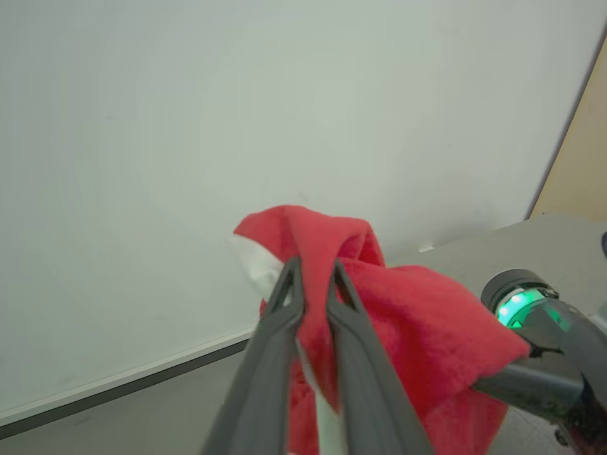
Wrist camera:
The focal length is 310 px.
The actual distance between the spot at column 66, row 139 and the spot at column 506, row 127 is close to 51.9in.
Comparing how far the spot at column 66, row 139 and the spot at column 459, row 181 are from the camera, the farther is the spot at column 459, row 181.
Along the camera's viewing axis, the spot at column 307, row 101 is 26.2in out.
The spot at column 298, row 84 is at a depth of 25.3in.
The spot at column 37, row 104 lies at roughly 17.1in from the camera.
The estimated depth of the spot at column 506, row 127 from the camera is 44.5in.
The spot at column 176, row 327 sits 27.2in from the camera.
